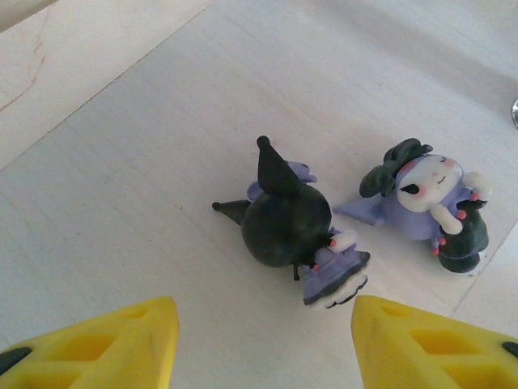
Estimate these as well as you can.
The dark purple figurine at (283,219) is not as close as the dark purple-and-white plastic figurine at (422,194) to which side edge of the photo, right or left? right
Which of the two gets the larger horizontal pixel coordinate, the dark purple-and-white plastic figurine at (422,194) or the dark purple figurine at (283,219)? the dark purple-and-white plastic figurine
